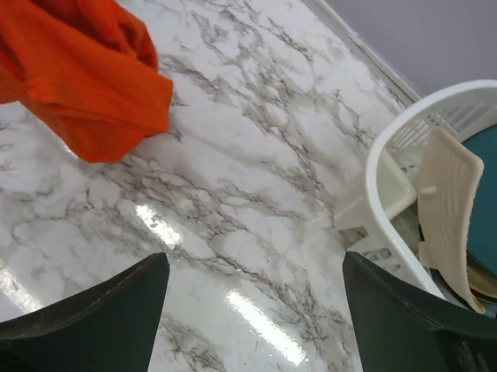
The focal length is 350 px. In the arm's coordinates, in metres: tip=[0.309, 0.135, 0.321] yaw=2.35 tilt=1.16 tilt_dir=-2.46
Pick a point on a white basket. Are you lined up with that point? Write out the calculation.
White basket: pixel (464, 108)
Where the gripper would land if lowered straight down: (209, 294)
Offset right in the picture: about 0.301 m
Offset up in the picture: about 0.225 m
Picture right, in the arm's axes = (cos(yaw), sin(yaw)) = (cos(2.35), sin(2.35)) = (-0.703, 0.711)
Picture up, in the arm's axes = (-sin(yaw), cos(yaw)) = (-0.711, -0.703)
Move = offset right * picture right + offset up * picture up = 0.301 * (-0.703, 0.711) + 0.225 * (-0.711, -0.703) = (-0.372, 0.056) m
Goal = tip + move = (0.309, 0.135) + (-0.372, 0.056) = (-0.063, 0.191) m
Distance to move = sqrt((-0.372)^2 + 0.056^2) = 0.376 m
Lined up (within 0.02 m)? 0.376 >= 0.02, so no
